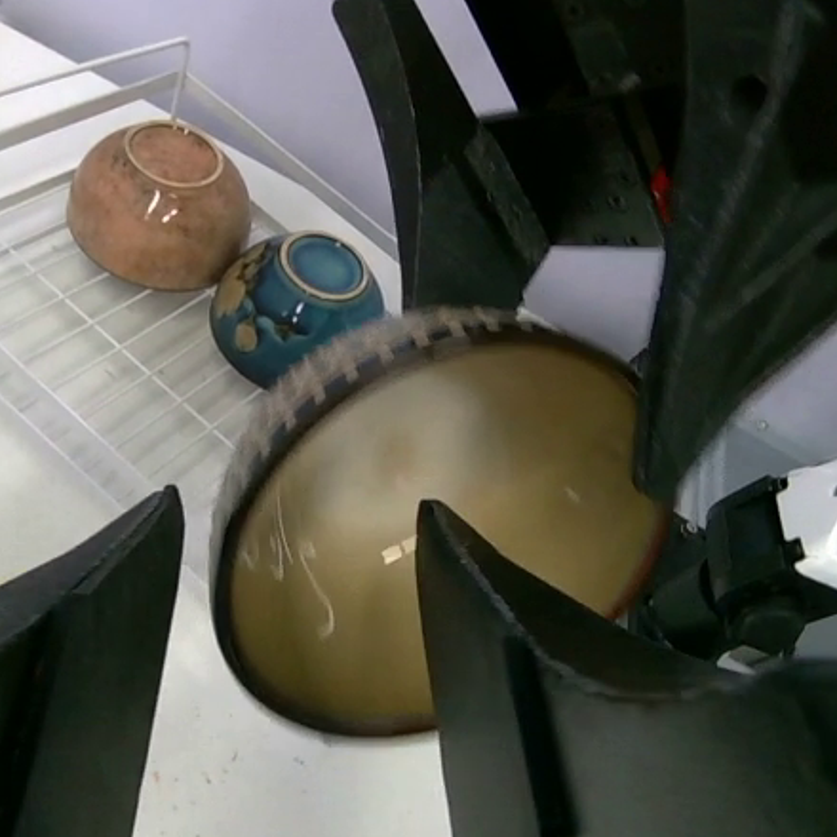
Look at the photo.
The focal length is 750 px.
The gap between the jaw tips and the smooth tan bowl at x=160, y=202 is about 381 millimeters.
Depth-wise, along the approach, the blue-patterned bowl at x=299, y=288 lies in front of the fingers by 277 millimeters.
